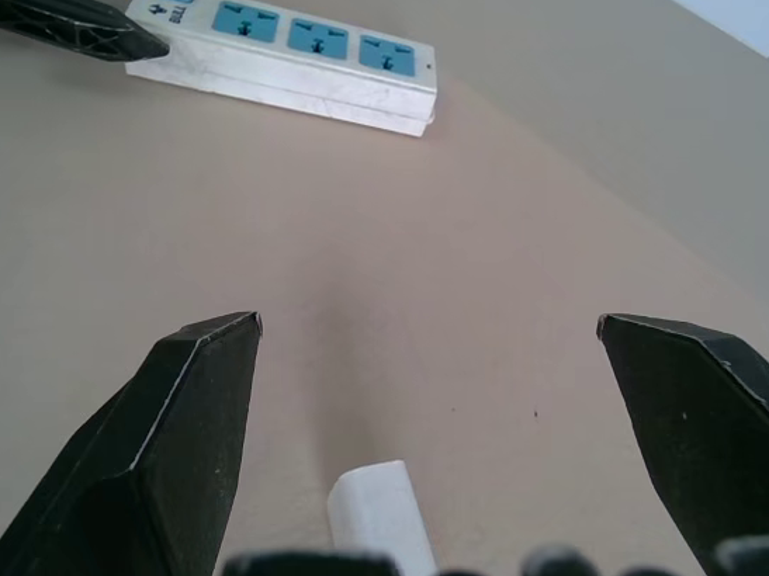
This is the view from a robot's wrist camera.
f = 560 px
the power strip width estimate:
5.8 cm.
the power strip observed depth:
29.7 cm.
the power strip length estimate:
16.3 cm.
